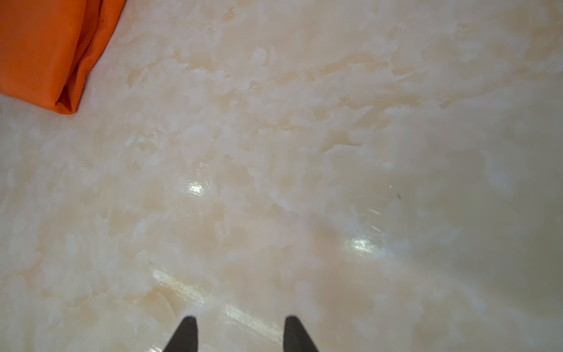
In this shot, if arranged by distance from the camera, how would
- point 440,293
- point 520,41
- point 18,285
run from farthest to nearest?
1. point 18,285
2. point 520,41
3. point 440,293

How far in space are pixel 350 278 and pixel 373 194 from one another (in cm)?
5.6

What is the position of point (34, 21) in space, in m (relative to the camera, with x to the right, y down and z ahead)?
(-0.261, -0.153, 0.249)

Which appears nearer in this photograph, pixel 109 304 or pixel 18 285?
pixel 109 304

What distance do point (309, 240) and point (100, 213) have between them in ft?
0.654

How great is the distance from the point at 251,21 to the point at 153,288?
241mm

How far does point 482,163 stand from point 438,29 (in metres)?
0.097

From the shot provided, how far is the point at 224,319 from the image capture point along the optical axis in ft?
0.624

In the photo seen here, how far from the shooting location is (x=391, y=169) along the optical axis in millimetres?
196

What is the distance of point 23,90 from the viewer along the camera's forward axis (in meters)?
0.249

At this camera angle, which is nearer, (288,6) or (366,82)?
(366,82)

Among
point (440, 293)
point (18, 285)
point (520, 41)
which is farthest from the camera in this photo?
point (18, 285)

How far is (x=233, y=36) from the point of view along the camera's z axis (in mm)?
252

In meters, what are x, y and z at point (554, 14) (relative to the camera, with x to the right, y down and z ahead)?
(0.173, -0.096, 0.203)

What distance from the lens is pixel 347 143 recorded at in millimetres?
207

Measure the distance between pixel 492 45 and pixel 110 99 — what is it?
33.0cm

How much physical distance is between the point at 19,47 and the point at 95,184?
16.6 cm

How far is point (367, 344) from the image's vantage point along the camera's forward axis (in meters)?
0.173

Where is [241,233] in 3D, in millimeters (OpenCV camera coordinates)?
(-33, 42, 204)

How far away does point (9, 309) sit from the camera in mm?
227

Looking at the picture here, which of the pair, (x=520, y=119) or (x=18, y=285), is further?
(x=18, y=285)

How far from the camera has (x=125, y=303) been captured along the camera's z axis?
207 millimetres

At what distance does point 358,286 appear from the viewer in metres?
0.182
